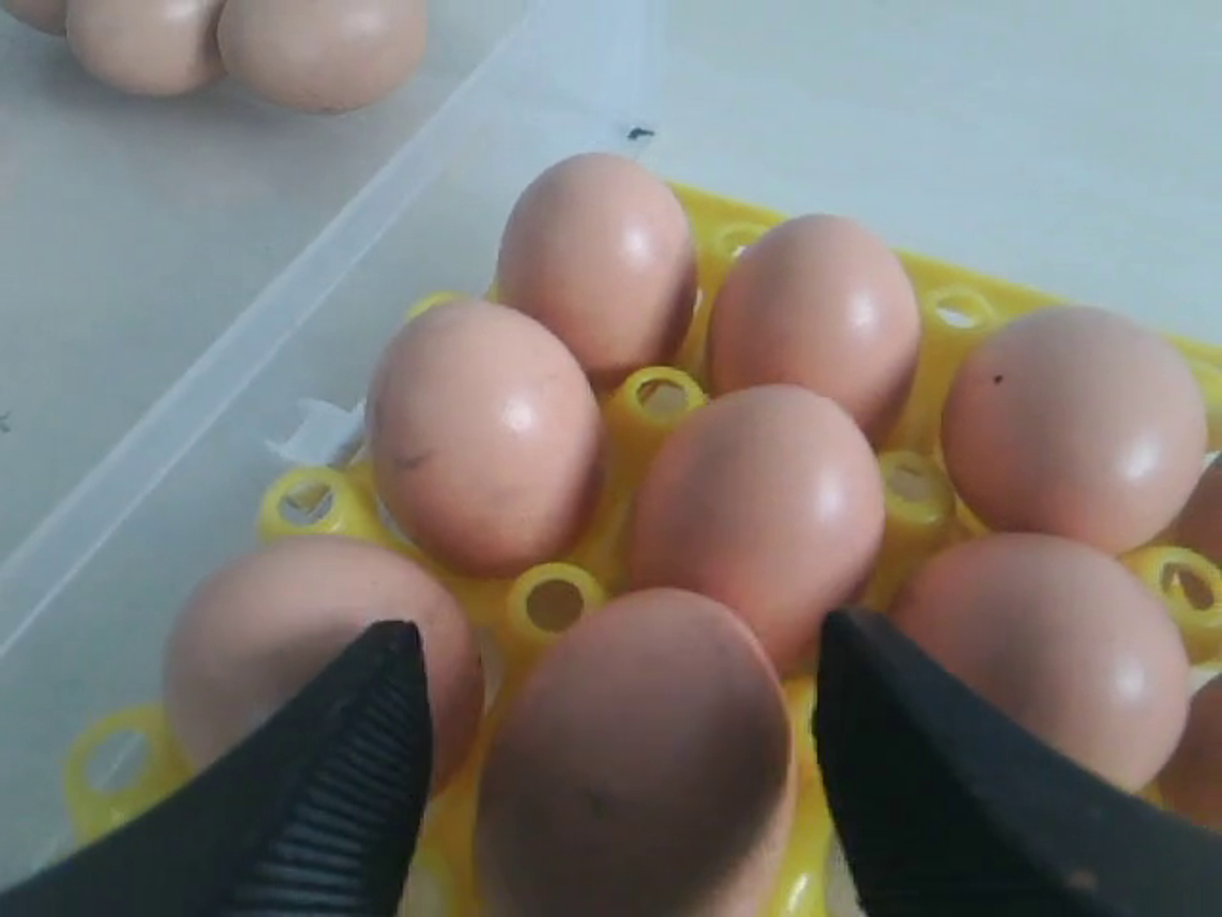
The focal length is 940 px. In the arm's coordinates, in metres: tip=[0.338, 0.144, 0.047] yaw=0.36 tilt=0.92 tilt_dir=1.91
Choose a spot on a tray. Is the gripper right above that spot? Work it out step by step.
Tray: at (554, 602)
Going straight down, the gripper lands at: (620, 687)
Offset right in the picture ≈ -0.008 m
Offset up in the picture ≈ 0.021 m
Picture right, in the arm's axes = (cos(yaw), sin(yaw)) = (cos(0.36), sin(0.36)) = (0.936, 0.352)
Picture up, in the arm's axes = (-sin(yaw), cos(yaw)) = (-0.352, 0.936)
Move = offset right · picture right + offset up · picture up = -0.008 · (0.936, 0.352) + 0.021 · (-0.352, 0.936) = (-0.015, 0.017) m
Target = tip + move = (0.338, 0.144) + (-0.015, 0.017) = (0.323, 0.161) m
Distance to move = √((-0.015)² + 0.017²) = 0.023 m
Lined up (within 0.02 m)? 0.023 ≥ 0.02, so no
